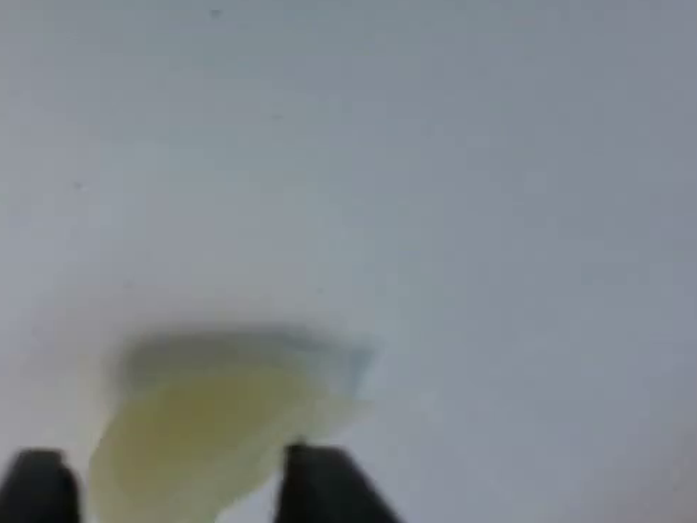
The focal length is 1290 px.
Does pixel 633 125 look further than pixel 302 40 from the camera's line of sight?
Yes

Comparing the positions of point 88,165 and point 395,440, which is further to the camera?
point 395,440

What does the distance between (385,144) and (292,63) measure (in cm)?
2.3

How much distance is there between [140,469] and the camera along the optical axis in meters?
0.234

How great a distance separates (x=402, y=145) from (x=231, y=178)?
3.2 cm

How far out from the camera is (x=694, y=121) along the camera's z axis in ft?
0.817

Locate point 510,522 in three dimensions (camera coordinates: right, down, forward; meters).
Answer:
(0.031, 0.051, 0.262)

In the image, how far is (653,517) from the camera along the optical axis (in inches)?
10.63

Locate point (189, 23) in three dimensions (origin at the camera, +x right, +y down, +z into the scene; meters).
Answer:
(-0.027, -0.041, 0.217)

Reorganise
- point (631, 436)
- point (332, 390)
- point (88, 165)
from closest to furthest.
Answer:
point (88, 165)
point (332, 390)
point (631, 436)

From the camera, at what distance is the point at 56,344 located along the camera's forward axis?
0.741ft

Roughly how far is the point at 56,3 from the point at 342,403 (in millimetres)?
91

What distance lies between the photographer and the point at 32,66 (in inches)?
8.32

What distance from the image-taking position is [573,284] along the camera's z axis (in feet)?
0.828

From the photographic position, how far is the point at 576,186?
24.7 centimetres

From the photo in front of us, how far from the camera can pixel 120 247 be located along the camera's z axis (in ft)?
0.738

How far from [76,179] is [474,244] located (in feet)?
0.246

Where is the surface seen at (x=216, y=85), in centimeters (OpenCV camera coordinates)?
(-2.3, -3.1, 22.2)

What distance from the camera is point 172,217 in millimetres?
226

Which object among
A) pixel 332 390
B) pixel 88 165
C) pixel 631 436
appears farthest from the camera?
pixel 631 436

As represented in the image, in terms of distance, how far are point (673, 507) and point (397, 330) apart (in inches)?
2.73

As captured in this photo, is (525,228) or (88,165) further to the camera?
(525,228)

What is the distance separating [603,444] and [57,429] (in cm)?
10.6
